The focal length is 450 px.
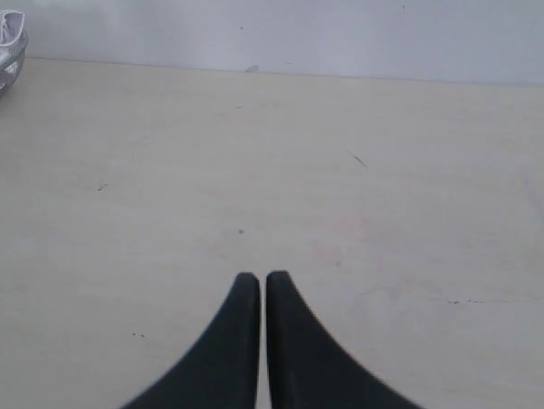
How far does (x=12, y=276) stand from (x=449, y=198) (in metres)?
0.386

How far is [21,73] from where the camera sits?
2.359 feet

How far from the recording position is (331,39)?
0.626 metres

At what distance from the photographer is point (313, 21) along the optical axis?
616mm

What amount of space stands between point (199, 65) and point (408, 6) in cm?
32.0

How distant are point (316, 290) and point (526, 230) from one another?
7.56 inches

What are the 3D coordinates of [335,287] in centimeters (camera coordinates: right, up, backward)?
(4.9, -6.3, -34.7)

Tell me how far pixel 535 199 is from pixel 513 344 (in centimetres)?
17.1

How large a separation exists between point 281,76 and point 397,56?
0.554 feet

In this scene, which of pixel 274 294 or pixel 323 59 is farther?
pixel 323 59

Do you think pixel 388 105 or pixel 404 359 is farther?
pixel 388 105

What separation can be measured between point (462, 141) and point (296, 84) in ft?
0.811

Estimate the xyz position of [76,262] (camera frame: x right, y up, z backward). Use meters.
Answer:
(-0.162, -0.048, -0.377)

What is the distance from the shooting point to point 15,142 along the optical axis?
1.764ft

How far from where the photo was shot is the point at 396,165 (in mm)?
471

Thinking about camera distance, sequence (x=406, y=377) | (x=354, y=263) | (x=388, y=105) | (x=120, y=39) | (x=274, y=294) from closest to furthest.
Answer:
1. (x=274, y=294)
2. (x=406, y=377)
3. (x=354, y=263)
4. (x=388, y=105)
5. (x=120, y=39)

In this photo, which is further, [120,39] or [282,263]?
[120,39]

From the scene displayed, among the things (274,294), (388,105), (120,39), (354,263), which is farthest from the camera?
(120,39)

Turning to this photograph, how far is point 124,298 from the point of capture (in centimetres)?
34.6

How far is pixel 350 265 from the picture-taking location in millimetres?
364

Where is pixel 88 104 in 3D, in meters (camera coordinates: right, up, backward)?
(-0.254, 0.139, -0.618)

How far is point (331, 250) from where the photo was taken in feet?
1.237

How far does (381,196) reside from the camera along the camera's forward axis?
1.414 ft
